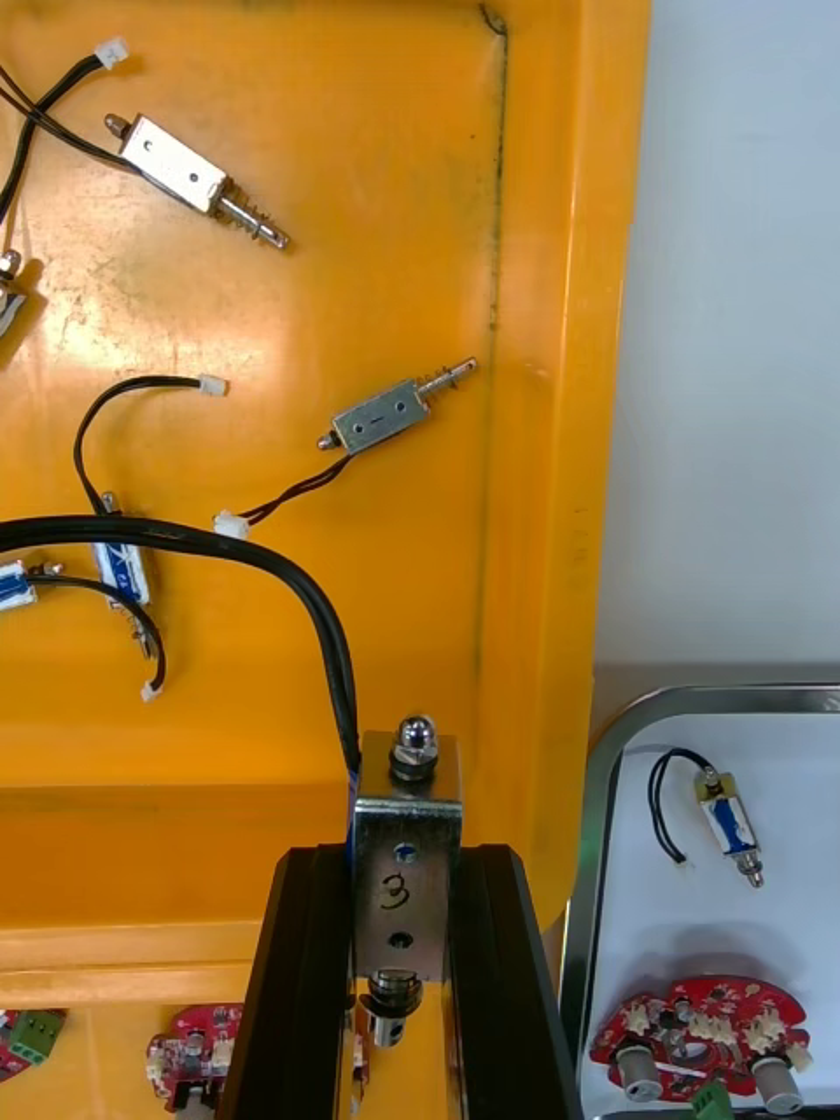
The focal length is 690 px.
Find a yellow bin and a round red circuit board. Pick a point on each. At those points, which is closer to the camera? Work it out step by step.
Yellow bin: pixel (419, 188), depth ≈ 22.2 cm
Round red circuit board: pixel (699, 1033), depth ≈ 29.2 cm
Compare the depths: 22.2 < 29.2
Answer: yellow bin
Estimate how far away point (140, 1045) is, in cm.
29.2
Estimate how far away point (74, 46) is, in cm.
20.6
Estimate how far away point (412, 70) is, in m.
0.21
